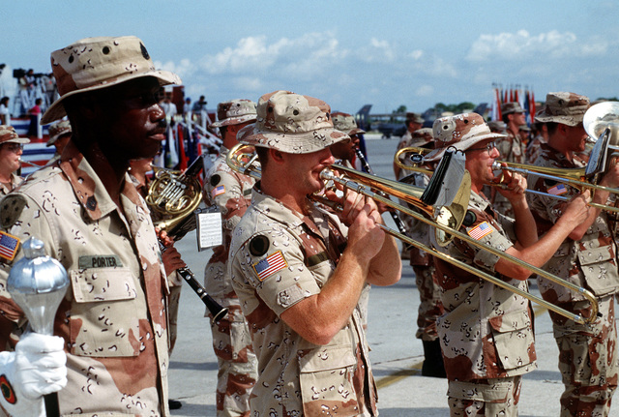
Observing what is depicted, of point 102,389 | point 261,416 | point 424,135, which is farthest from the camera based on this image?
point 424,135

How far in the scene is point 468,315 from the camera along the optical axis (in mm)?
3971

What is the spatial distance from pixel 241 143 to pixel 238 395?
2.59 meters

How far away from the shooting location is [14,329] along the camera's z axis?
234cm

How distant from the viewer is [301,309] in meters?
2.79

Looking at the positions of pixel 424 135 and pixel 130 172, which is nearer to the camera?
pixel 130 172

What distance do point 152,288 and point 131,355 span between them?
0.24 meters

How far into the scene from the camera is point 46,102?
59.7 ft

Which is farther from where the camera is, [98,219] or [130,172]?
[130,172]

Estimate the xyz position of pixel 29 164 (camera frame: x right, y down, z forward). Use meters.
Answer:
(-5.56, -0.86, 15.05)

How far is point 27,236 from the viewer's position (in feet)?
7.46

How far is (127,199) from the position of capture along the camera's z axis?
2619 millimetres

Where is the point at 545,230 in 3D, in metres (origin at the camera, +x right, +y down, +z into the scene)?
(1.67, 0.16, 5.36)

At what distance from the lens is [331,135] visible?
118 inches

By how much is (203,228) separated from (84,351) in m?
2.37

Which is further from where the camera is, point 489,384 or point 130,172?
point 130,172

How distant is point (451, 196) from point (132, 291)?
143 cm

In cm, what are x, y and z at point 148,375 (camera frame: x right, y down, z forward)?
(-53, 55, 248)

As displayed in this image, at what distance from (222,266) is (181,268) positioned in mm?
1927

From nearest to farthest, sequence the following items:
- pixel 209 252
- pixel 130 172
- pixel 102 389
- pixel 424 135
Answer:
pixel 102 389, pixel 130 172, pixel 424 135, pixel 209 252

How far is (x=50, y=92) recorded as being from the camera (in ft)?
59.2

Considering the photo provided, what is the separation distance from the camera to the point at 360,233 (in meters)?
2.94

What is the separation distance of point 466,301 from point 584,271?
1.53 metres
